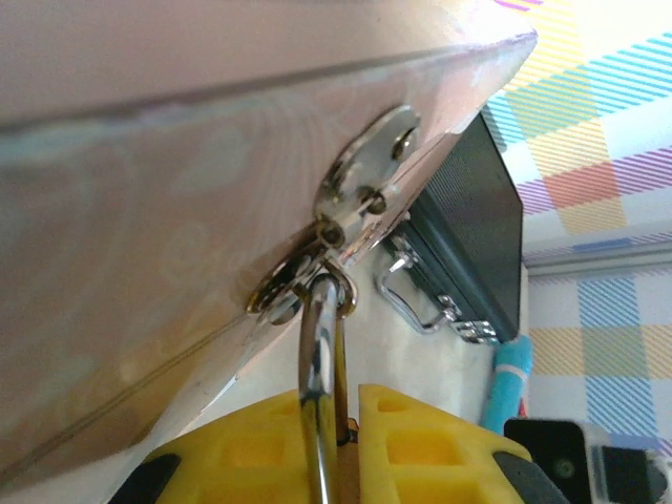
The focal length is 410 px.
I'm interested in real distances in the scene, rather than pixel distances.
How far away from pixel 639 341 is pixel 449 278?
1.701 ft

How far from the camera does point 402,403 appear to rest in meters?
0.08

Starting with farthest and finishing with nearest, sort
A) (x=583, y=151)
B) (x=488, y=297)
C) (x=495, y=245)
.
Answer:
(x=583, y=151)
(x=495, y=245)
(x=488, y=297)

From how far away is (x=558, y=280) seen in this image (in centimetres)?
79.4

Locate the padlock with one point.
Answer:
(318, 368)

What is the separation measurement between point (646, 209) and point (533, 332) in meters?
0.28

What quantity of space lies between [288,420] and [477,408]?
0.49 m

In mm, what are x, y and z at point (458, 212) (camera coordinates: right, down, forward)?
(110, -35, 352)

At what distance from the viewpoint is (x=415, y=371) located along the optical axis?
389 millimetres

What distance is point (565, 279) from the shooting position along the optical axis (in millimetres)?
787

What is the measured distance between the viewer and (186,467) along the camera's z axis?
0.06m

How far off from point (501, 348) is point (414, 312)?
0.23m

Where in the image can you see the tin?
(158, 210)

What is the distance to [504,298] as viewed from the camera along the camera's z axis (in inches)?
16.57

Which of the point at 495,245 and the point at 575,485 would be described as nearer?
the point at 575,485

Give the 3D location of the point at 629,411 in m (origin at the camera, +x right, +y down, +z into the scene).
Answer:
(0.469, 0.247, 0.639)

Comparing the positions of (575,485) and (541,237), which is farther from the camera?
(541,237)

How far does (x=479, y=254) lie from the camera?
38.1 centimetres

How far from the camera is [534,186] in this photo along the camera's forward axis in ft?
2.07
